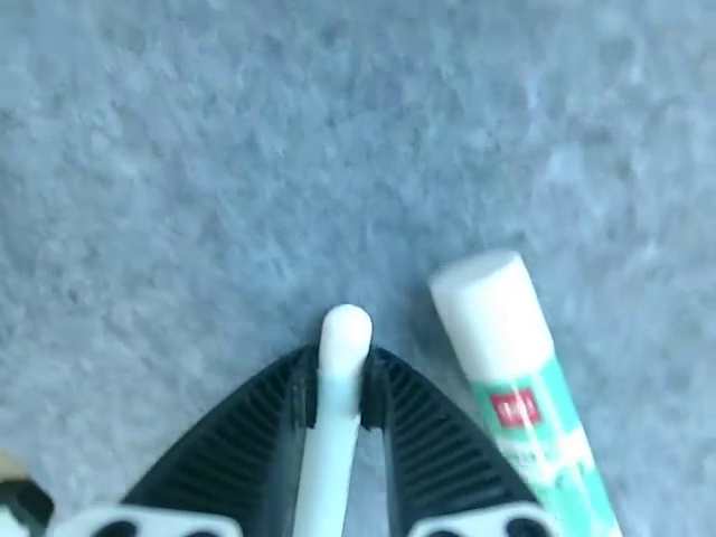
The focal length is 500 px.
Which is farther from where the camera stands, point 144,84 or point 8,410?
point 8,410

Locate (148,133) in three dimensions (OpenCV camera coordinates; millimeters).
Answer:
(-47, -29, 107)

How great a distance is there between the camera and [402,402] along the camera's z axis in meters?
0.102

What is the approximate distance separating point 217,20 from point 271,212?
3.9 cm

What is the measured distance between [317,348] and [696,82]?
9.9 centimetres

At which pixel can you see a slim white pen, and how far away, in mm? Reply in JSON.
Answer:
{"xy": [345, 336], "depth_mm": 113}

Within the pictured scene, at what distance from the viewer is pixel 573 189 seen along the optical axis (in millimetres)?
109

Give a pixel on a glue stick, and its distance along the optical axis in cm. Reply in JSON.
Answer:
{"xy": [515, 379], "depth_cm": 10.1}

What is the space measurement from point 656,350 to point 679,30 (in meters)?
0.069

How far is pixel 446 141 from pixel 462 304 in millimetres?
35

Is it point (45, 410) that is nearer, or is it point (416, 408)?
point (416, 408)

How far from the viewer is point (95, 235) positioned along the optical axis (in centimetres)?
11.3

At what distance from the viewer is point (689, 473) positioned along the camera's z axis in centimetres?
12.7

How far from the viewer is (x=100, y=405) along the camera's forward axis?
124mm

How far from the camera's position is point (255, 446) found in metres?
0.092

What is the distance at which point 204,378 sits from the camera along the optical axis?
12.2cm

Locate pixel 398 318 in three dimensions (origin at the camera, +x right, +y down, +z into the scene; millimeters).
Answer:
(6, 12, 117)

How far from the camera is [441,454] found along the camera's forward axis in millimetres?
91
